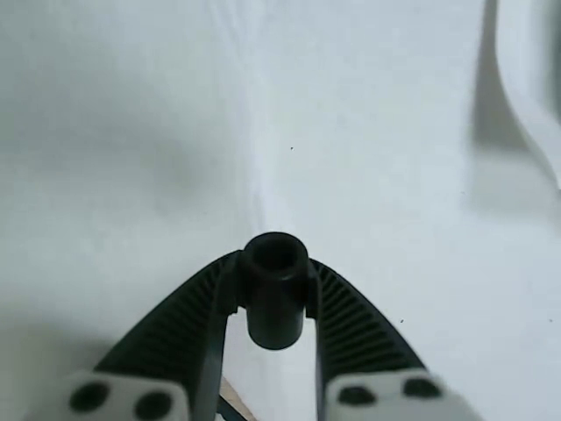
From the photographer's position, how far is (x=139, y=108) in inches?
7.00

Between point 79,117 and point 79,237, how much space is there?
0.06 metres

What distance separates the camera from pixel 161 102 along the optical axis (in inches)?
6.99

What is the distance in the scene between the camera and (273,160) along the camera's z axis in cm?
18.8

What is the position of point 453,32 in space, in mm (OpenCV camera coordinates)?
(72, -78, 175)

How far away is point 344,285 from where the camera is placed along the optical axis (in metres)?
0.12

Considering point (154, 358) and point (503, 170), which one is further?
point (503, 170)

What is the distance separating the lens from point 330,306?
0.11m

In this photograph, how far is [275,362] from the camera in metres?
0.22

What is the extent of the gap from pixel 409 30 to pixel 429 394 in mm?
152

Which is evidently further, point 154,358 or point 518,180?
point 518,180

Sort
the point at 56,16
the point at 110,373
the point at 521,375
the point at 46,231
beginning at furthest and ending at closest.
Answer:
the point at 521,375, the point at 46,231, the point at 56,16, the point at 110,373

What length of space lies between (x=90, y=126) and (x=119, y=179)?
0.086ft

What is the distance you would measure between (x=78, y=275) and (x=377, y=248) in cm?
15.2

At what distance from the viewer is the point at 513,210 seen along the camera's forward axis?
0.669ft

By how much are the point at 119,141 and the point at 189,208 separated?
0.04m

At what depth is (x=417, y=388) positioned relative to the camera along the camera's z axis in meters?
0.08

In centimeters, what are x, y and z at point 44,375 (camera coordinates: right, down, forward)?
(-13.2, 8.9, 21.3)

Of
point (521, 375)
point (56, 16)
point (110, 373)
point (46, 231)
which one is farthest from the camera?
point (521, 375)

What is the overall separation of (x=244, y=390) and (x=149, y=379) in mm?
161

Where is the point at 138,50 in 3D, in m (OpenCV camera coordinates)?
(-0.065, -0.069, 0.171)

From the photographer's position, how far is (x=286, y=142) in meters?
0.19
